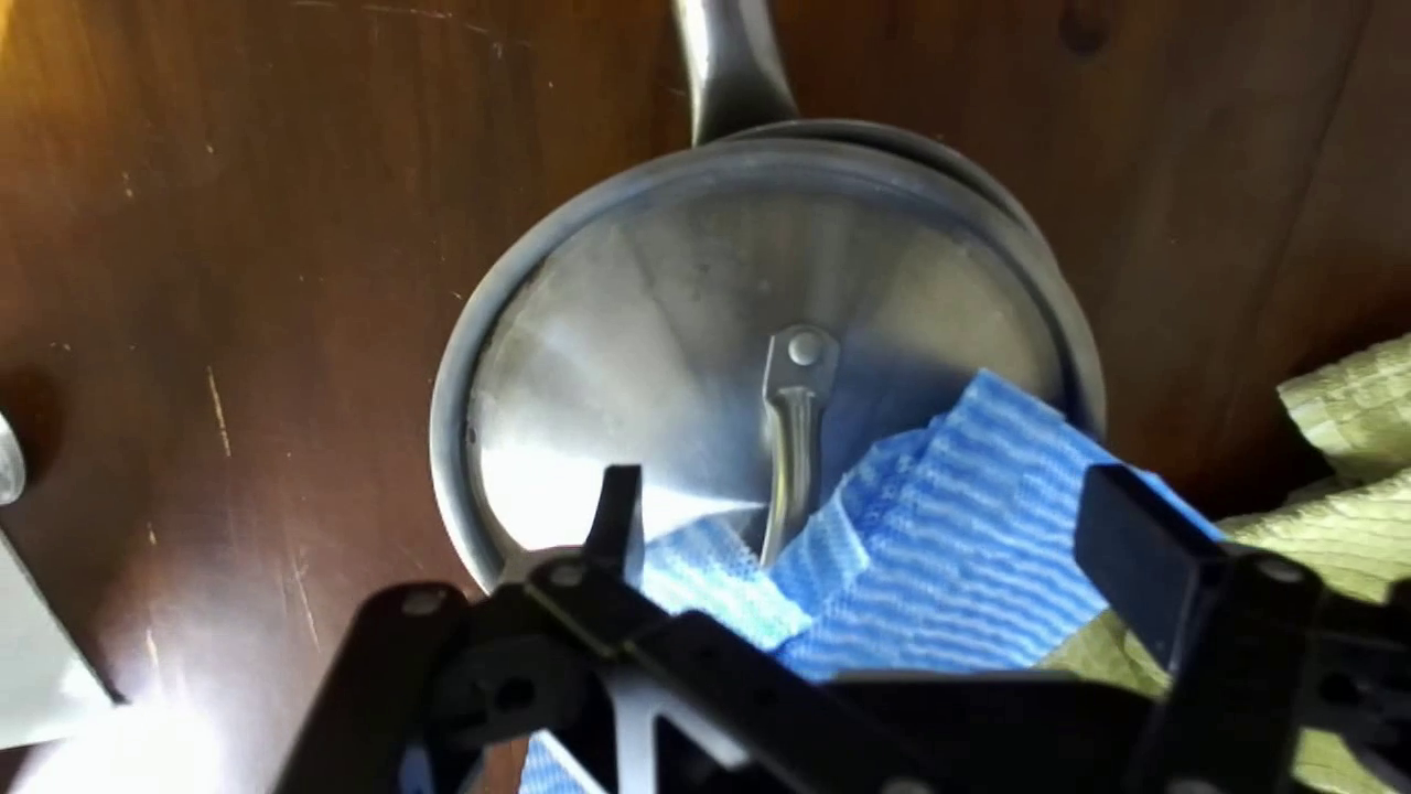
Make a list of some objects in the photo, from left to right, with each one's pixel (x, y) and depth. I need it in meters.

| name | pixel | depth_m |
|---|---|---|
| stainless steel saucepan | [736, 317] | 0.212 |
| yellow-green cloth | [1354, 529] | 0.294 |

